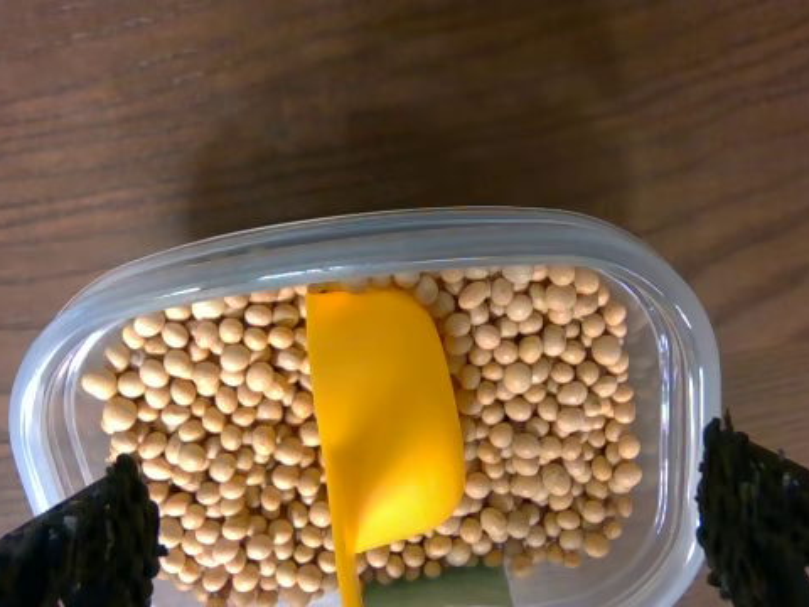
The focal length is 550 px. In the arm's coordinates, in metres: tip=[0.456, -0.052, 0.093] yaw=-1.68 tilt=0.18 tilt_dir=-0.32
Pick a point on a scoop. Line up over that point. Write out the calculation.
Scoop: pixel (381, 378)
Spot straight below the gripper: (402, 409)
Offset right in the image ≈ -0.005 m
Offset up in the image ≈ 0.008 m
Image right, in the arm's axes = (cos(yaw), sin(yaw)) = (cos(-1.68), sin(-1.68)) = (-0.109, -0.994)
Image up, in the arm's axes = (-sin(yaw), cos(yaw)) = (0.994, -0.109)
Move = offset right * image right + offset up * image up = -0.005 * (-0.109, -0.994) + 0.008 * (0.994, -0.109) = (0.008, 0.004) m
Target = tip + move = (0.456, -0.052) + (0.008, 0.004) = (0.464, -0.048) m
Distance to move = sqrt(0.008^2 + 0.004^2) = 0.009 m
Lined up before moving (within 0.02 m)? 0.009 < 0.02, so yes
